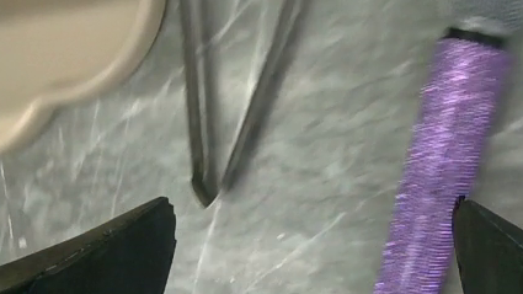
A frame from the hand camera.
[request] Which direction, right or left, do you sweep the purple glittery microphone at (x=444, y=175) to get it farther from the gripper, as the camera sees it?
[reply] right
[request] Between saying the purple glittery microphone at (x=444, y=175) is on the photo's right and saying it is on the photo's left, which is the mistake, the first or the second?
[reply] the second
